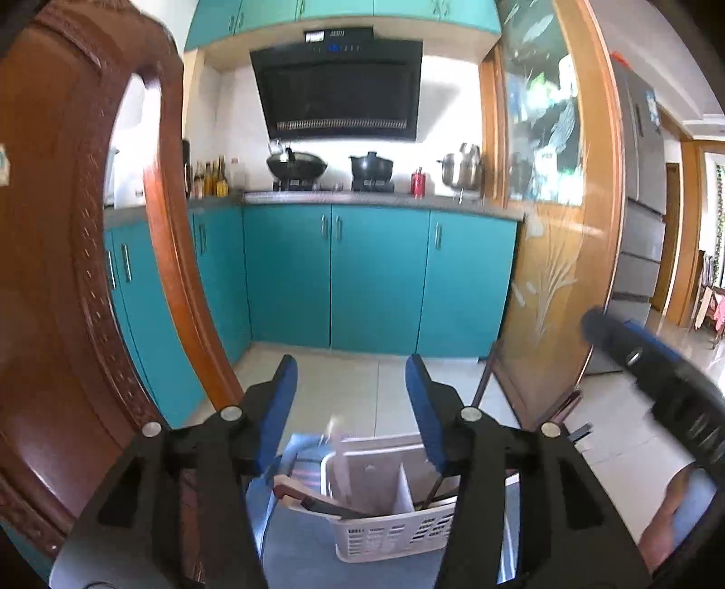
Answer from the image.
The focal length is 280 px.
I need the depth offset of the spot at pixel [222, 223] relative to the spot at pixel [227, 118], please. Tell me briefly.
Around -0.44 meters, I think.
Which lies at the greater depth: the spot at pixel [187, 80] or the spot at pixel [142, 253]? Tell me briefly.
Farther: the spot at pixel [187, 80]
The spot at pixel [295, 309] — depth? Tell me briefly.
Roughly 1.31 meters.
